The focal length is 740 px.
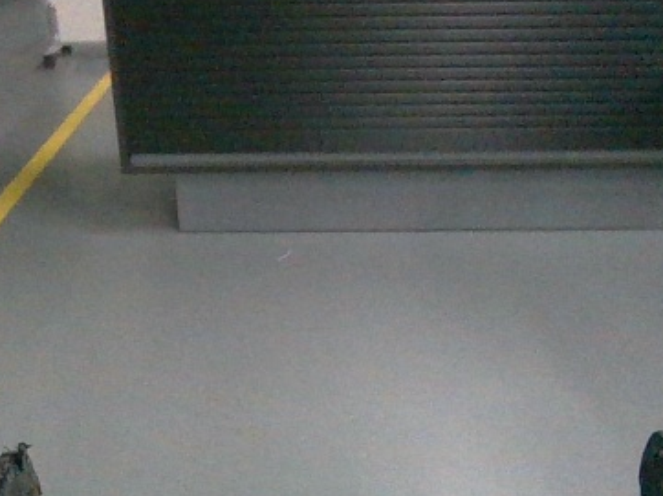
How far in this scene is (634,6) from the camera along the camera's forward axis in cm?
135.3

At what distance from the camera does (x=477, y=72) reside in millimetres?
1397

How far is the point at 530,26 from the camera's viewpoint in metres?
1.37

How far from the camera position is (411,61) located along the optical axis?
4.548 feet

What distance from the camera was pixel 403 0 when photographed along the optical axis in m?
1.34

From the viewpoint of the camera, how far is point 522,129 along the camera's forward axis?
144.6 centimetres

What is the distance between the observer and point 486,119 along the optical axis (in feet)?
4.71
